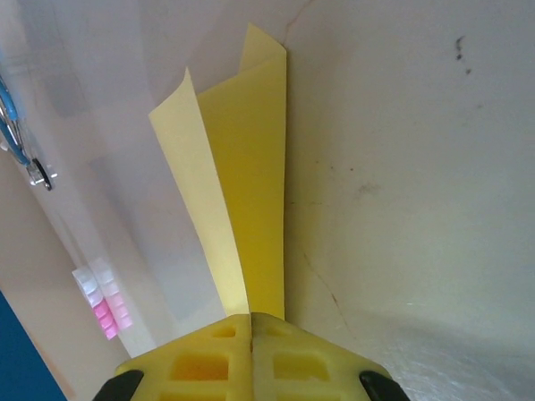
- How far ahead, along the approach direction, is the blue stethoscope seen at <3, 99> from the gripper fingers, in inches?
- 13.2 inches
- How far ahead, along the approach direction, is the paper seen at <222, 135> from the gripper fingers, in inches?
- 1.3 inches
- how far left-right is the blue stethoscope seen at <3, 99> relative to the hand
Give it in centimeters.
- left 28.2 centimeters
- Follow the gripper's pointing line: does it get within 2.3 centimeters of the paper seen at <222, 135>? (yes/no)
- no
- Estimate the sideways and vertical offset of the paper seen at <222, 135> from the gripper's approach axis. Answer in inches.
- left 0.3 inches / up 1.8 inches
